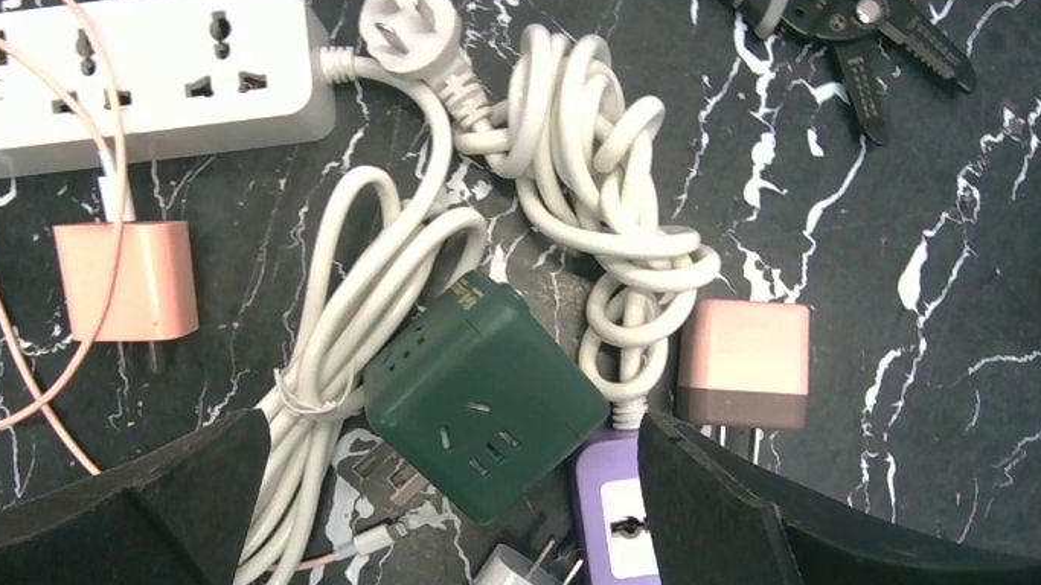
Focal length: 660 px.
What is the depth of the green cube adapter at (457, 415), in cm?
19.6
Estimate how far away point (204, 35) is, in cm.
23.2
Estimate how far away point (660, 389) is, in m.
0.256
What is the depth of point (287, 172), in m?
0.261
